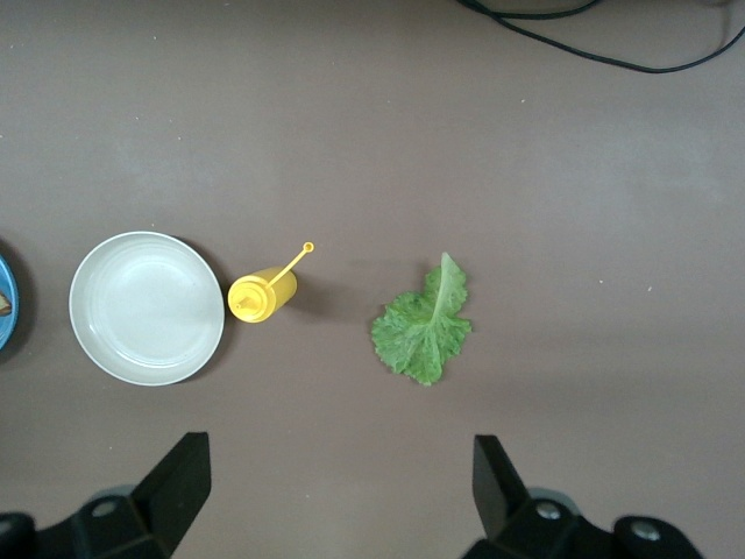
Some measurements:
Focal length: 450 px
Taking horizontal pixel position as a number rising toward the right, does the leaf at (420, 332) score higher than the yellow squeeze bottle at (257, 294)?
yes
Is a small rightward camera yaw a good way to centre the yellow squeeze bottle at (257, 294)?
no
